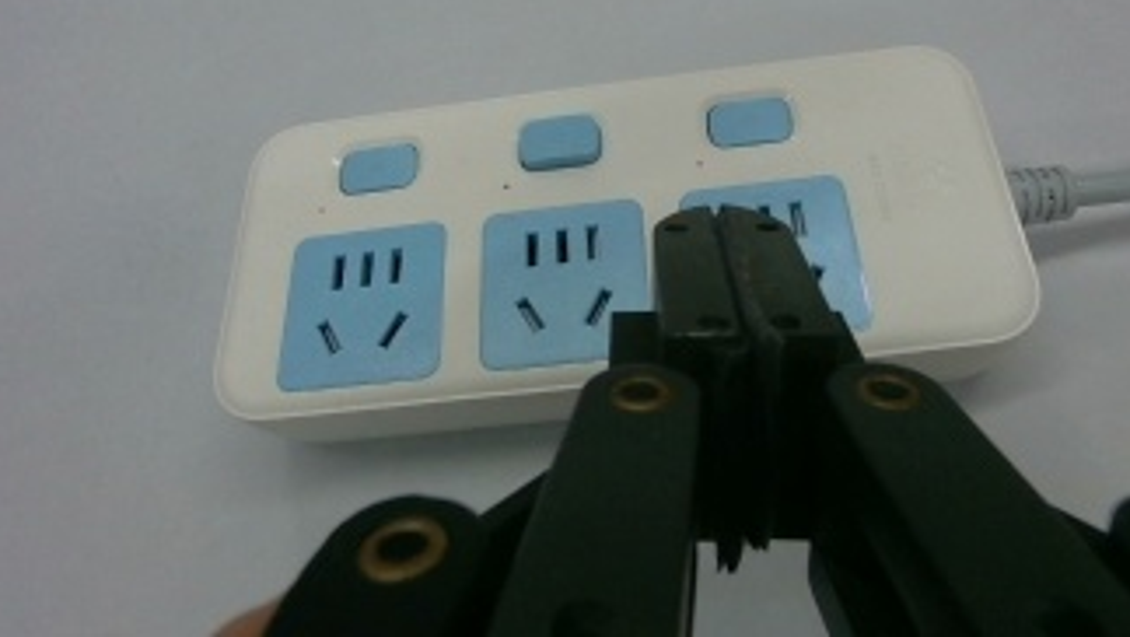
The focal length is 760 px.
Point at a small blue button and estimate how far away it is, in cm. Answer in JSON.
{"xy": [558, 141], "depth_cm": 16.7}
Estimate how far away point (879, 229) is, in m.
0.152
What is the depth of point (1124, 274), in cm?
17.4
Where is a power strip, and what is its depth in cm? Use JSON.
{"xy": [439, 264], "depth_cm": 15.9}
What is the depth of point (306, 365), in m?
0.152
